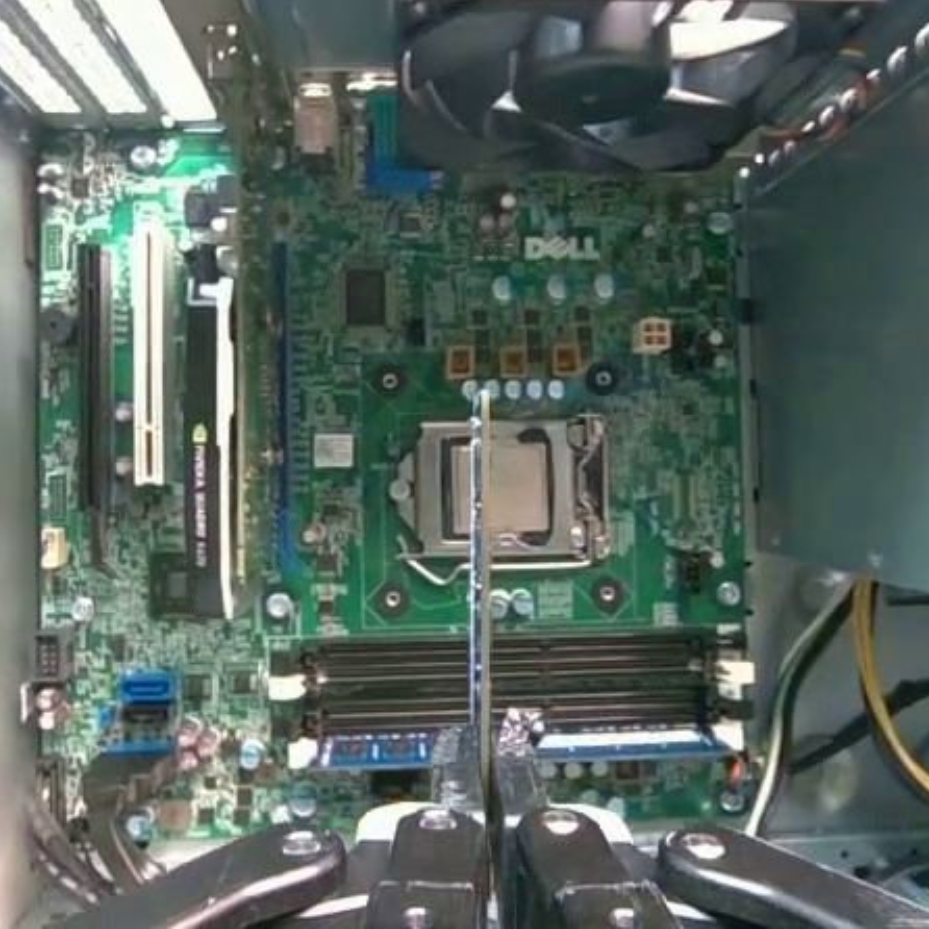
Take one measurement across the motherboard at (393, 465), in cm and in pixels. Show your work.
Physical size ≈ 24.3 cm
Endpoints: (40, 475), (739, 456)
Size in pixels = √((739 − 40)² + (475 − 456)²) = 699 px
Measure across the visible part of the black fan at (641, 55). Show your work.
Physical size ≈ 8.9 cm
Endpoints: (403, 55), (796, 55)
Size in pixels = 796 − 403 = 393 px
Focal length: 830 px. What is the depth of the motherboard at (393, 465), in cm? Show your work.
Distance = focal length × physical size ÷ size in pixels = 830 × 24.3 ÷ 699 = 28.9 cm
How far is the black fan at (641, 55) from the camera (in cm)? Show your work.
Distance = focal length × physical size ÷ size in pixels = 830 × 8.9 ÷ 393 = 18.8 cm
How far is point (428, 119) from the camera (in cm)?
21.9
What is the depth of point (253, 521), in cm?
22.5
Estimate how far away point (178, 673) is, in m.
0.28
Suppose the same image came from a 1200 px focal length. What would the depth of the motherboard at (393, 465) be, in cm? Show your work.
Distance = focal length × physical size ÷ size in pixels = 1200 × 24.3 ÷ 699 = 41.7 cm
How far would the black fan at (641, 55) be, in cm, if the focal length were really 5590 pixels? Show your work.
Distance = focal length × physical size ÷ size in pixels = 5590 × 8.9 ÷ 393 = 126.6 cm
